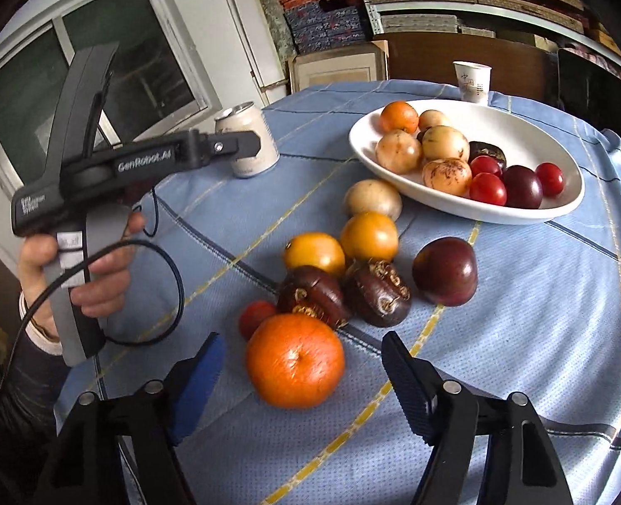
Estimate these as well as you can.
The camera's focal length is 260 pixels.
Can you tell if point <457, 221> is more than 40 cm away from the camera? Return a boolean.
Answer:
False
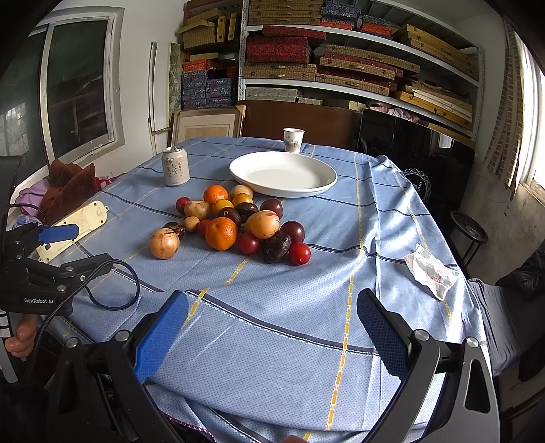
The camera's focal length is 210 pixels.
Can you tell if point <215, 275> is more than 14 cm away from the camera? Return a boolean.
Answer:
True
